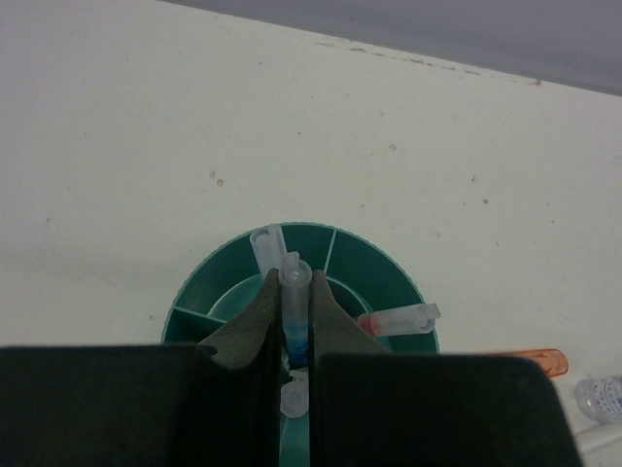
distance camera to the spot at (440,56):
48.7 cm.
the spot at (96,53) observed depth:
40.2 cm.
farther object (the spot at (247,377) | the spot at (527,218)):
The spot at (527,218).
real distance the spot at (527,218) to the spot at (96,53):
48.2 cm.
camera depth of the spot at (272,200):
34.6 cm.
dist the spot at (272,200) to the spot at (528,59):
40.7 cm.
